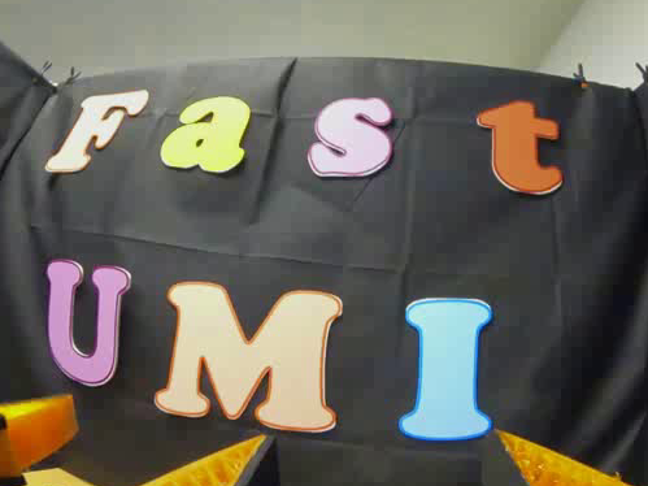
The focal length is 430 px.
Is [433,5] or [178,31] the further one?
[178,31]

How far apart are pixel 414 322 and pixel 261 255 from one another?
341 mm

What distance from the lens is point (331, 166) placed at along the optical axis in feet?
2.99

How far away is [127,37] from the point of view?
228.0 cm

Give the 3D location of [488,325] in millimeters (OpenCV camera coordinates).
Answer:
(310, 179, 731)

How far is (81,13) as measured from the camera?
6.569 feet

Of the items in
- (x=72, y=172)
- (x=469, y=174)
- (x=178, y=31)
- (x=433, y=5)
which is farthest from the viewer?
(x=178, y=31)

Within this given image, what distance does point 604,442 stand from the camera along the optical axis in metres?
0.61

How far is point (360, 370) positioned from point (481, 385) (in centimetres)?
22.8

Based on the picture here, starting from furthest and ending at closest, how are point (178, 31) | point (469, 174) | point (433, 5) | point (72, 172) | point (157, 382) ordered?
1. point (178, 31)
2. point (433, 5)
3. point (72, 172)
4. point (469, 174)
5. point (157, 382)

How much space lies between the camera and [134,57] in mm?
2512

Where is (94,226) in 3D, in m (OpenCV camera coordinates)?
(-0.578, -0.048, 0.926)

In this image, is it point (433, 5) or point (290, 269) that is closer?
point (290, 269)

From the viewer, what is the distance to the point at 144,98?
1099mm

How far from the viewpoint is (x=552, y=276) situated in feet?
2.44

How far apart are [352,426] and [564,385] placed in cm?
41.6

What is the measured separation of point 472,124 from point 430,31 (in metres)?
1.54

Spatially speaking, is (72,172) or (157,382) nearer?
(157,382)

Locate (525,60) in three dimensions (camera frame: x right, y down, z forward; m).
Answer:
(1.172, -1.278, 2.083)

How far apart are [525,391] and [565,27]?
2121mm

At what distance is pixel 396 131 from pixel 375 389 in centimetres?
64.1

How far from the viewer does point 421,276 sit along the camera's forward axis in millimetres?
792

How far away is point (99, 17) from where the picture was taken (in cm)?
205.8
